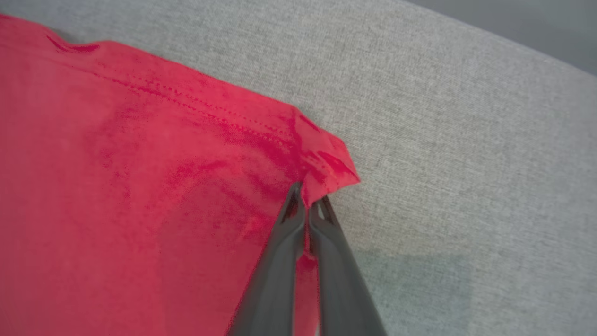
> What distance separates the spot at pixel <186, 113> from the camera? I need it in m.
0.123
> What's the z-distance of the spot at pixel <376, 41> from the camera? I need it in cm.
13.6
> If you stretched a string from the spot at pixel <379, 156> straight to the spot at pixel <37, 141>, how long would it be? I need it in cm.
18.5
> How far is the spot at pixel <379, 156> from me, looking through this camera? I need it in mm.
128
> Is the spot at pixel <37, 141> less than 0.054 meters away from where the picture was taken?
Nope
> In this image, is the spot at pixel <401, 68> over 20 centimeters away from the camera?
Nope
